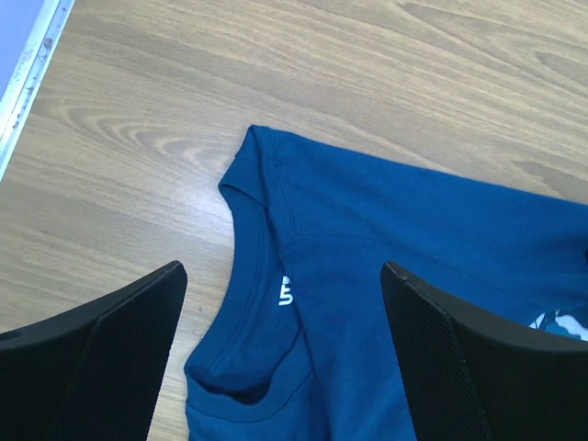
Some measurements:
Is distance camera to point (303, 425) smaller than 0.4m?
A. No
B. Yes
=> B
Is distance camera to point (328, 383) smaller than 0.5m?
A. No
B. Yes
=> B
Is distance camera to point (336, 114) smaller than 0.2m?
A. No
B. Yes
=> A
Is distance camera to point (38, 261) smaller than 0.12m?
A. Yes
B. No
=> B
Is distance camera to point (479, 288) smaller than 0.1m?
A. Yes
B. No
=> B
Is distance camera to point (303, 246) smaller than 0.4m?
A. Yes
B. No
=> A
